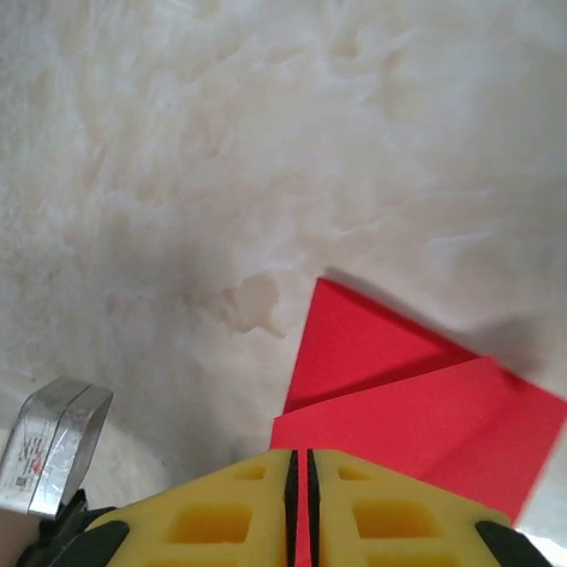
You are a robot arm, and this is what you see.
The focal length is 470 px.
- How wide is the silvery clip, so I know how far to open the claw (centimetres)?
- about 3.1 centimeters
